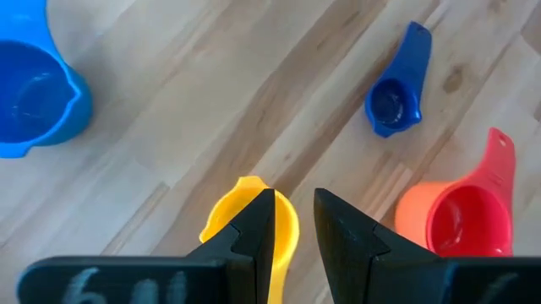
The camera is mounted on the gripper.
The point at (x=193, y=13) is how far from the camera? Answer in inches. Round it. Number only. -> 10
Say how far the point at (x=142, y=127) is from the point at (x=154, y=29). Answer in inches. Round it. Number only. -> 4
So how far is the point at (x=329, y=274) from the point at (x=231, y=41)? Answer in inches. Round it. Number only. -> 9
